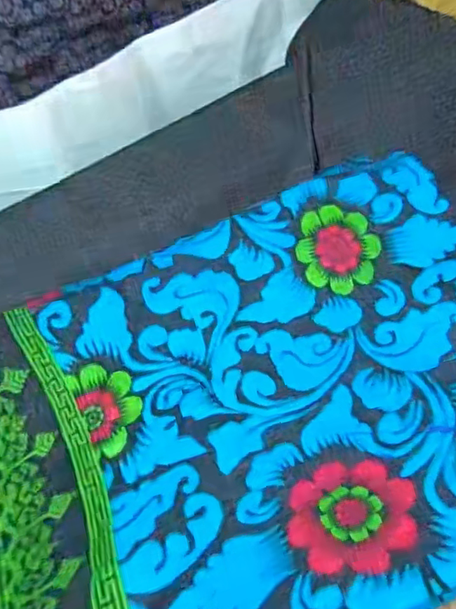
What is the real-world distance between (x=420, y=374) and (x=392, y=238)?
133 millimetres

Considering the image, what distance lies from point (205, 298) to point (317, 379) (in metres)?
0.13

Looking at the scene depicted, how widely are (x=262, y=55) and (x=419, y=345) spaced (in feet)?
2.03

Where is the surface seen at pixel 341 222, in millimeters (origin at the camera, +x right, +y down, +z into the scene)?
(100, -67, 484)

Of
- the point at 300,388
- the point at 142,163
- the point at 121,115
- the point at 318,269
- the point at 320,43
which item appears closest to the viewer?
the point at 300,388

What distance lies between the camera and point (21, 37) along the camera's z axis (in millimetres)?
682

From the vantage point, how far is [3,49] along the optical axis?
26.85 inches

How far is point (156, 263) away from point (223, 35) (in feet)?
1.51

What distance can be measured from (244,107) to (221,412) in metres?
0.35

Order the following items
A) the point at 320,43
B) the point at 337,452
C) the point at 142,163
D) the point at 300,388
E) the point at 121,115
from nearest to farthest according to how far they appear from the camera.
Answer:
the point at 337,452
the point at 300,388
the point at 142,163
the point at 320,43
the point at 121,115

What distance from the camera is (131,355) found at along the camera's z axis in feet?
1.57

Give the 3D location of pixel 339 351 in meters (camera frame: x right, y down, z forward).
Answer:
(0.088, 0.039, 0.421)

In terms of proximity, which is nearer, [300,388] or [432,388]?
[432,388]

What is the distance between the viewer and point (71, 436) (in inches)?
17.68

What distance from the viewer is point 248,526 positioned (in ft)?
1.07

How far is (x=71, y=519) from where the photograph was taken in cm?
39.2

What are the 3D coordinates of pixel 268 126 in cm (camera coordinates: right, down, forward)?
(4.6, -18.0, 60.9)

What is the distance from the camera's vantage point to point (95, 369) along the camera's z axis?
480 millimetres

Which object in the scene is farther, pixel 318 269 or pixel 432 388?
pixel 318 269

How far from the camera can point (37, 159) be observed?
0.86 m

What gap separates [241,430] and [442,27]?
523 mm

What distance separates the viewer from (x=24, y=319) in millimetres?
501

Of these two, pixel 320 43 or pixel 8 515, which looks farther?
pixel 320 43
